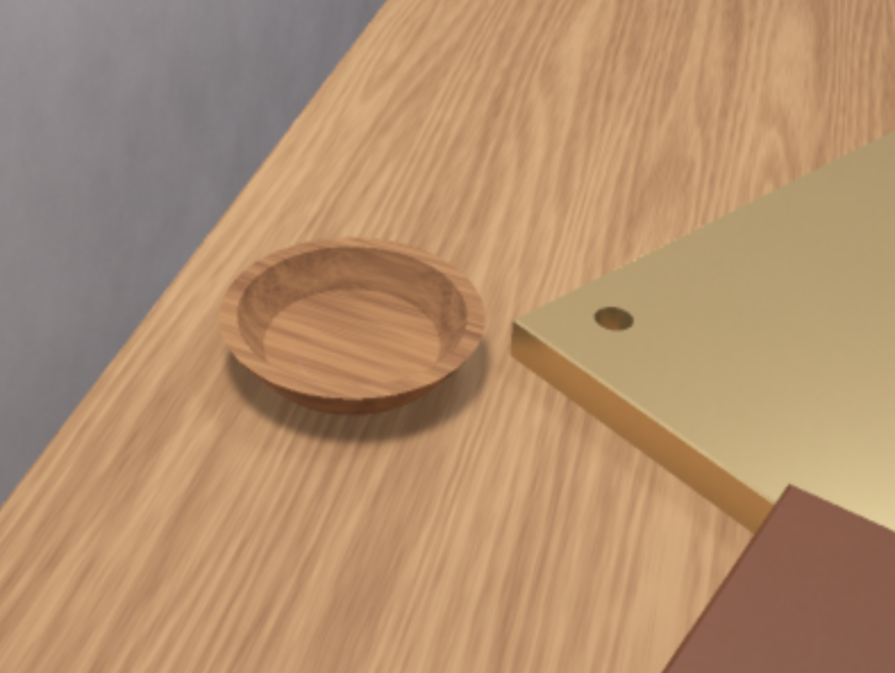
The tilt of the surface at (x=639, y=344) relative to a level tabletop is 0°.
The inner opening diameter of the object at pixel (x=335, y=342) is 5 centimeters.
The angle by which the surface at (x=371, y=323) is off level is 0°.
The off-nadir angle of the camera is 52°.
